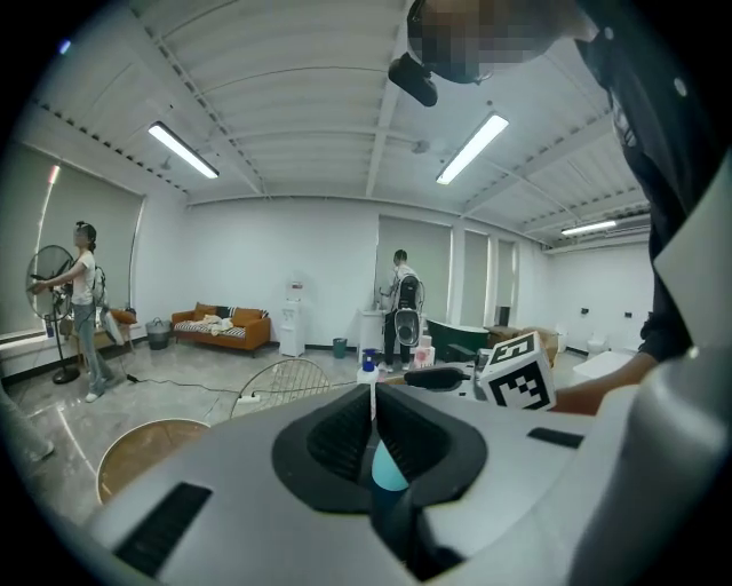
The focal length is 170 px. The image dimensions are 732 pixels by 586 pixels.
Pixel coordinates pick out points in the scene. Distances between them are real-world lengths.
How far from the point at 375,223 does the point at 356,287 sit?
117.3 centimetres

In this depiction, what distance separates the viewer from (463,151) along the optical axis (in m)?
1.257

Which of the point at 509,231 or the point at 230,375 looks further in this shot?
the point at 509,231

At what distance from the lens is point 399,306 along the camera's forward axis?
6.744 ft

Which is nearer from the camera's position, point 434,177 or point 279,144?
point 279,144

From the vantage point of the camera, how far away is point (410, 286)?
6.676 feet

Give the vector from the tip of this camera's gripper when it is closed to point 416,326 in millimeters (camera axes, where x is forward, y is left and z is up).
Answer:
(1891, -581, -328)

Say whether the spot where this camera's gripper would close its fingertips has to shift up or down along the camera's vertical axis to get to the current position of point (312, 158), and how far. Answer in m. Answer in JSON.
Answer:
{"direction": "up", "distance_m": 1.907}

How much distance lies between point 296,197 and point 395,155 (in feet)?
5.954

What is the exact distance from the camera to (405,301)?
2053mm

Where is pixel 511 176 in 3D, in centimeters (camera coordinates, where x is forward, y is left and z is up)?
(164.6, -194.9, 160.2)

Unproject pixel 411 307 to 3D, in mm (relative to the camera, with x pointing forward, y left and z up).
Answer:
(2060, -530, -150)

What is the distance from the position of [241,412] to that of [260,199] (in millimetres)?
3233

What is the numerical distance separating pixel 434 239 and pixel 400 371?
7.929ft

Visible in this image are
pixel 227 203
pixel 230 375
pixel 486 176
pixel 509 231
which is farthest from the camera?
pixel 509 231

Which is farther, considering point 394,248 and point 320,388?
point 394,248

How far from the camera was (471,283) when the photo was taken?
3192 millimetres

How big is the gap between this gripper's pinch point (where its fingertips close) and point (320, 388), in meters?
1.917

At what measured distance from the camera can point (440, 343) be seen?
2635mm

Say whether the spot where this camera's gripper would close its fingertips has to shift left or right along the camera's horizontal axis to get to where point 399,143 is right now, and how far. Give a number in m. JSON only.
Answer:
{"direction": "right", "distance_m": 0.363}

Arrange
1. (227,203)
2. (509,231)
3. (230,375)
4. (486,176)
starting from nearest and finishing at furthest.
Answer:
(230,375), (486,176), (227,203), (509,231)

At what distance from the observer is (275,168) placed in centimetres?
206.2

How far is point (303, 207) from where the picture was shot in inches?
106.42

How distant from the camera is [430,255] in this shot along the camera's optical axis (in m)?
3.099

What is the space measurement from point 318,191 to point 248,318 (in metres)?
2.414

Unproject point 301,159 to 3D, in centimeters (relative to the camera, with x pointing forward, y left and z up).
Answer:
(192.4, 91.0, 186.2)

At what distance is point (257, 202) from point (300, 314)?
219.8cm
